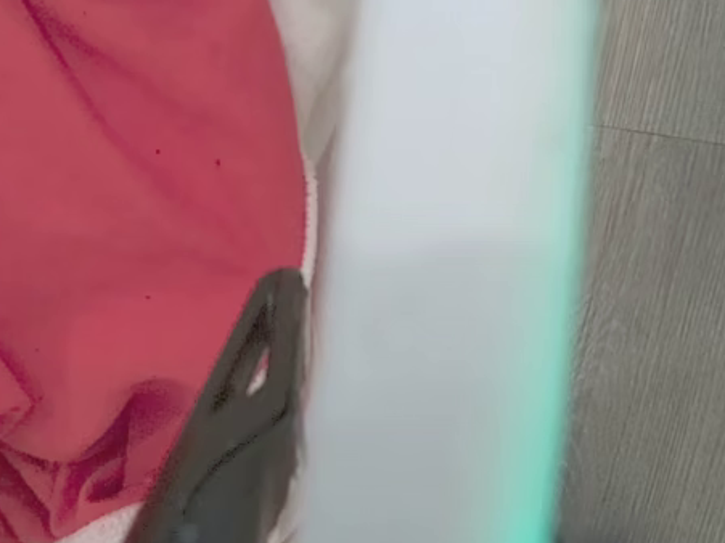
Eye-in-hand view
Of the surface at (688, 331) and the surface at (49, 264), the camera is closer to the surface at (49, 264).
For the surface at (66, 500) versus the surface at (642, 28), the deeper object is the surface at (642, 28).
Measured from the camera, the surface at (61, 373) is 19.3 centimeters away.
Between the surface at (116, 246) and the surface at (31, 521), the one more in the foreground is the surface at (116, 246).
